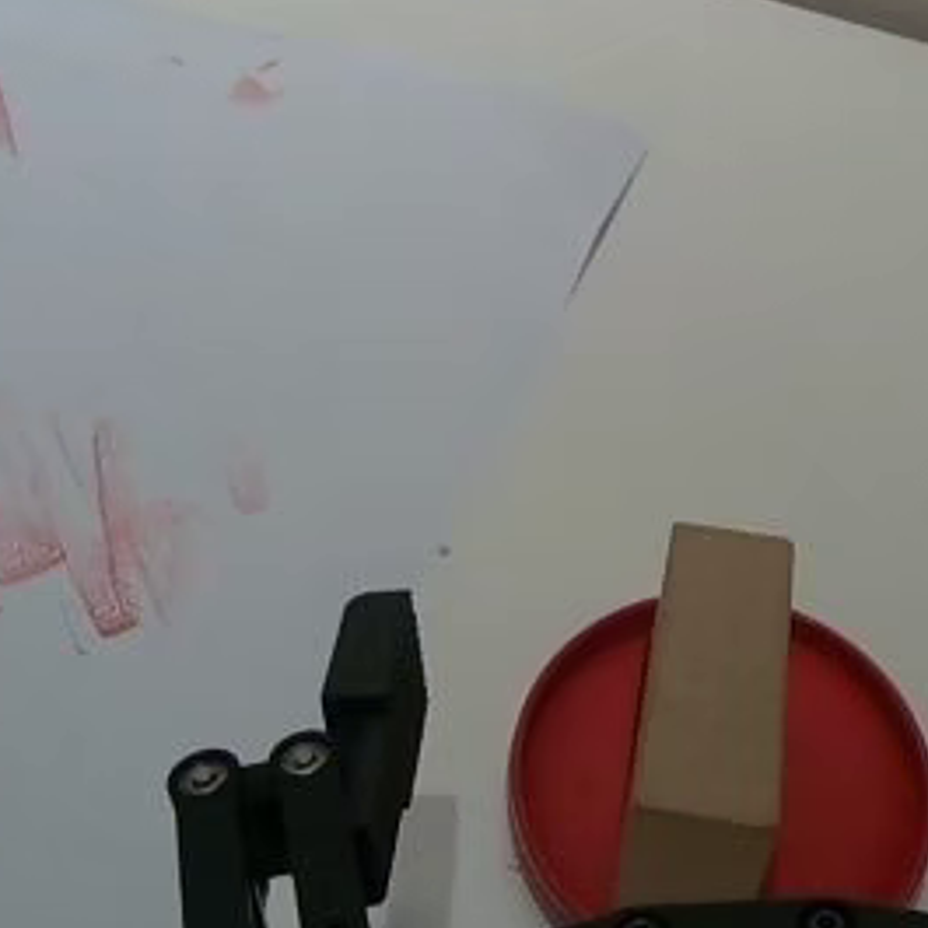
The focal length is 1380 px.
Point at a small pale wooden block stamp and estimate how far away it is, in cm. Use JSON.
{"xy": [712, 709], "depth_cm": 17.7}
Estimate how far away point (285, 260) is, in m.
0.290
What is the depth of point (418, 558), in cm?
24.1
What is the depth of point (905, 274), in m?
0.309
